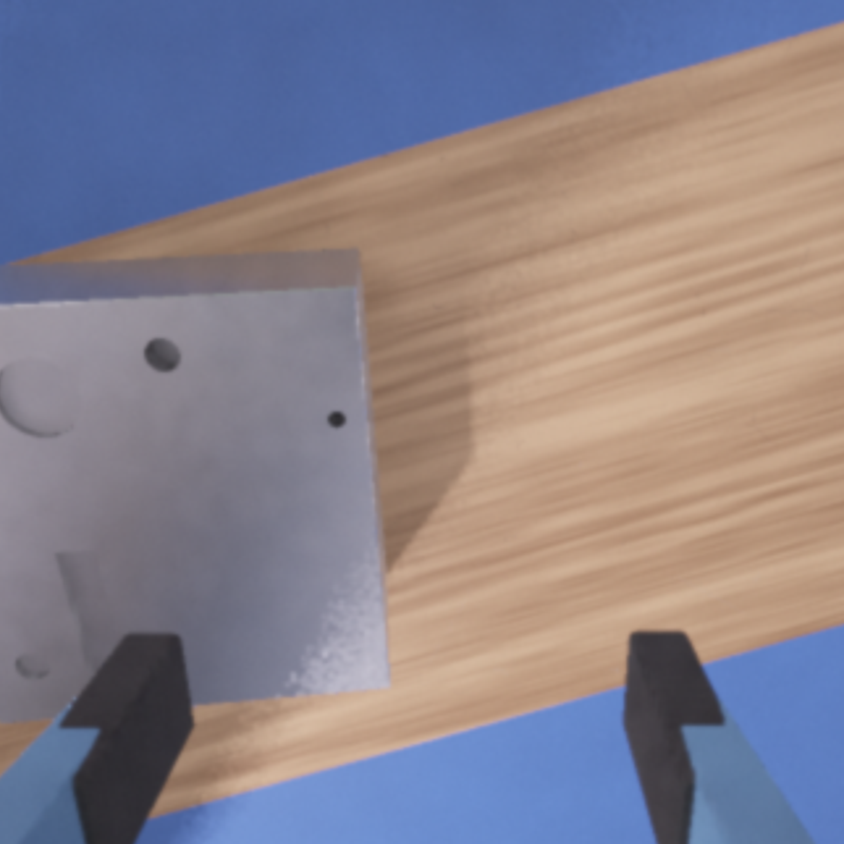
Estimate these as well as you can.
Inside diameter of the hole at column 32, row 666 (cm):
1.0
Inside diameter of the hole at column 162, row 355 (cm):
0.9
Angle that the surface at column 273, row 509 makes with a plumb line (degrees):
90
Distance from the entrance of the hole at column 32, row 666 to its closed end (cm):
0.3
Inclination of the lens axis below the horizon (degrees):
70
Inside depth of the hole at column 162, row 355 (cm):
1.0
